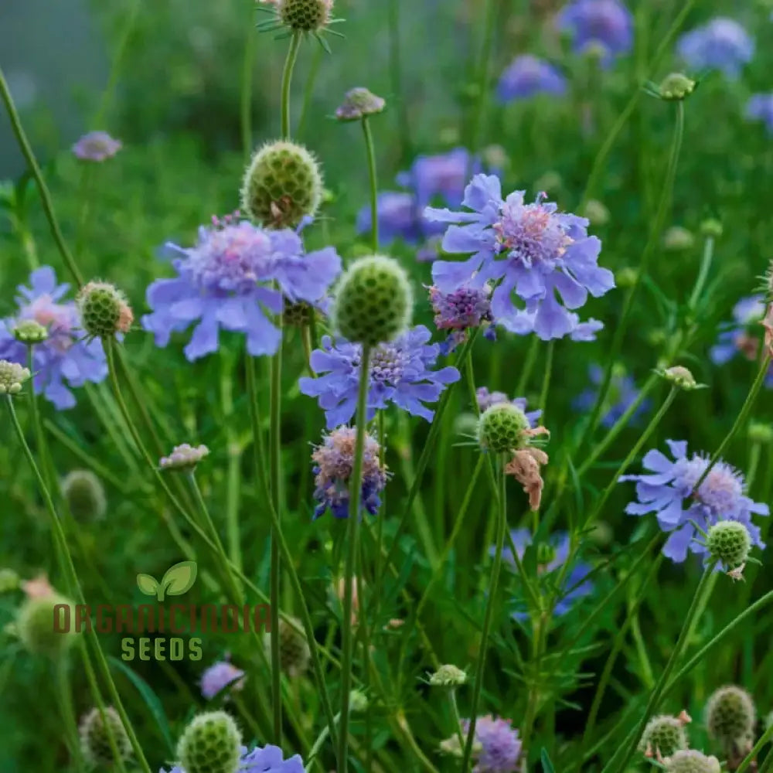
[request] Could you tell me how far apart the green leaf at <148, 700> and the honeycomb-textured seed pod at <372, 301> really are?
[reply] approx. 149 mm
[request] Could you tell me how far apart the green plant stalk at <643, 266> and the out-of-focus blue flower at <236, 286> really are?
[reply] approx. 183 mm
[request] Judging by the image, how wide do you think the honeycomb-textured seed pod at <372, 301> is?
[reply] approx. 18 mm
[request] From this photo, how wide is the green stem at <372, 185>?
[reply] approx. 2 mm
